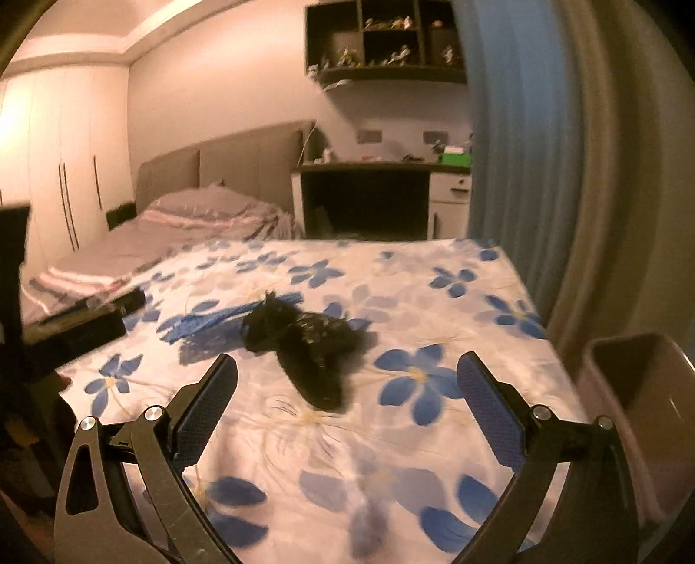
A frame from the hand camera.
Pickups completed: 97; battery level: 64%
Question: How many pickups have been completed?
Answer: 97 pickups have been completed.

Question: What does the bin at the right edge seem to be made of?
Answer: It seems to be made of plastic.

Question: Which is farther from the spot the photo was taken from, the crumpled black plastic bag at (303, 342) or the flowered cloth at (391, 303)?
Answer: the flowered cloth

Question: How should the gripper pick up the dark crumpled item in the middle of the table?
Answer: Pinch a raised fold gently and lift it slowly so it doesn't tear.

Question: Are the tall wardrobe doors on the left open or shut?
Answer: The wardrobe doors are shut.

